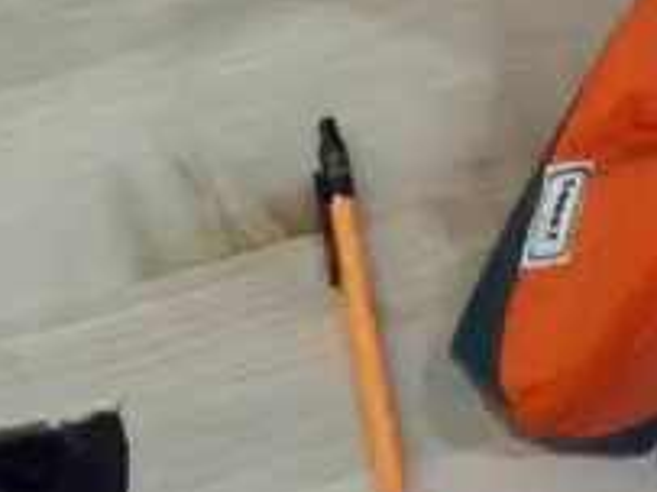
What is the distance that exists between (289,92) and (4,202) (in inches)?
4.63

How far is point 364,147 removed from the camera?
1.508 ft

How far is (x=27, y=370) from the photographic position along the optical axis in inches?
16.56

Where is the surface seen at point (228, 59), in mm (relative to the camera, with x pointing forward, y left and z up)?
(467, 40, 72)

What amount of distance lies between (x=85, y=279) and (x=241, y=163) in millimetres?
74

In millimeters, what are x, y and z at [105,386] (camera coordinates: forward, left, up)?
(421, 81, -51)

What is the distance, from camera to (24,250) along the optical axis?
436 mm

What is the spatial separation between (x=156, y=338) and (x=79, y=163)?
0.250ft

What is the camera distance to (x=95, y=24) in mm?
469

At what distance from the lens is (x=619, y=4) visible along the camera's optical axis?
0.486 meters

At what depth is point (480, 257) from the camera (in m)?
0.449

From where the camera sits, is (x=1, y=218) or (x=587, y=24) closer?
(x=1, y=218)

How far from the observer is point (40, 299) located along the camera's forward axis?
0.430 metres

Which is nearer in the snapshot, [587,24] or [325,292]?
[325,292]

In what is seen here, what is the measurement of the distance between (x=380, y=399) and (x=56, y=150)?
0.156m

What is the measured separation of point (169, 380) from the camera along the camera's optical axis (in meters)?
0.424

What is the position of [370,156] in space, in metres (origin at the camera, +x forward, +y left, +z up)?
(0.458, -0.014, 0.033)

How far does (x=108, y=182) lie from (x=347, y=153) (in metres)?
0.091

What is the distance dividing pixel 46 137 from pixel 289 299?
0.114 m

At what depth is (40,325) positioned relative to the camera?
16.79 inches

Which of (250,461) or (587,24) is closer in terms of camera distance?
(250,461)
